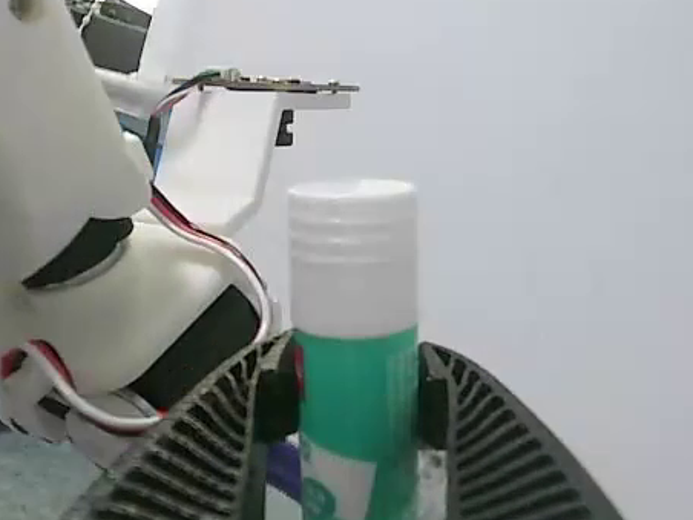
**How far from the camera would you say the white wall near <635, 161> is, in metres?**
Its depth is about 0.438 metres.

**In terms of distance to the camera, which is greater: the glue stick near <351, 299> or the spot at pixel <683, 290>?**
That's the spot at pixel <683, 290>.

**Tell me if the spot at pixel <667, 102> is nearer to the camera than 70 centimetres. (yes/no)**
Yes

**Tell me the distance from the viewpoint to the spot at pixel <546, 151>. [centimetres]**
Roughly 47.1 centimetres from the viewpoint.

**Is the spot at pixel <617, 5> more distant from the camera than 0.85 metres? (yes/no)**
No

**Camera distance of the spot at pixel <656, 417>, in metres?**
It's 0.439 metres away.

